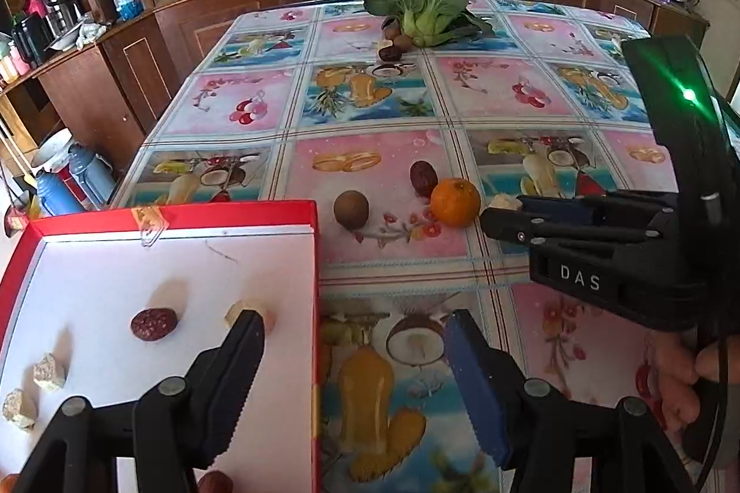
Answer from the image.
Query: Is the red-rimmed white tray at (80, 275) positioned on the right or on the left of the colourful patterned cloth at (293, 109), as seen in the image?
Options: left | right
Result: left
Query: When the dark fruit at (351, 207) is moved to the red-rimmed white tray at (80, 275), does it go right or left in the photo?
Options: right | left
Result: left
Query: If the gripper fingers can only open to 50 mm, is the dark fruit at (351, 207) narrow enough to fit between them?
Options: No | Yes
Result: Yes
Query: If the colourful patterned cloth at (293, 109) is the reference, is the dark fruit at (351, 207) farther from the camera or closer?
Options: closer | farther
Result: closer
